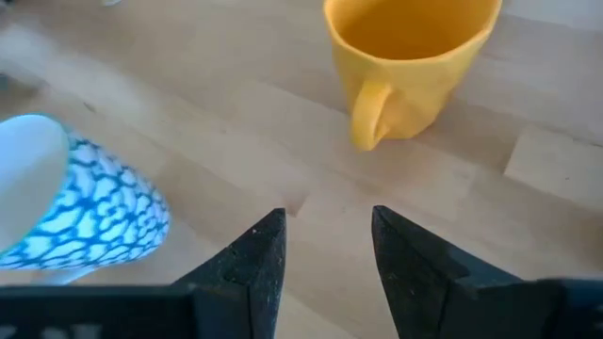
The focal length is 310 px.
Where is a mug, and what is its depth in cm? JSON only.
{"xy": [85, 213], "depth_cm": 15.9}
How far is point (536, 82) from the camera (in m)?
0.227
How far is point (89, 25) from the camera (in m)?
0.381
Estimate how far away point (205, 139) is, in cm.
27.6
